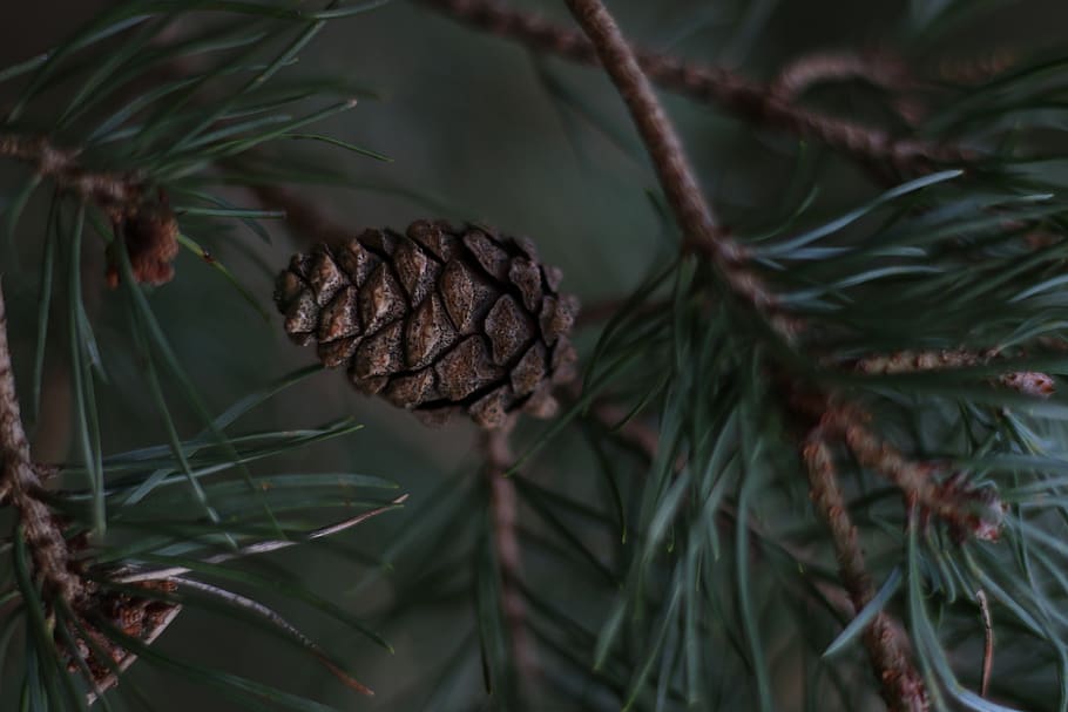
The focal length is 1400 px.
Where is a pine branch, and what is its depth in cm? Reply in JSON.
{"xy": [955, 360], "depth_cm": 20.5}
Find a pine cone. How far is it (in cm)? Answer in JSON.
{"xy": [437, 319], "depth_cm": 21.5}
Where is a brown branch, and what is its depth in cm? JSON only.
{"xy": [509, 550], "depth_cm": 27.1}
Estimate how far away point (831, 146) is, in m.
0.27
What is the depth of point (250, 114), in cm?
21.3
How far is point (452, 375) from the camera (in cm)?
21.8
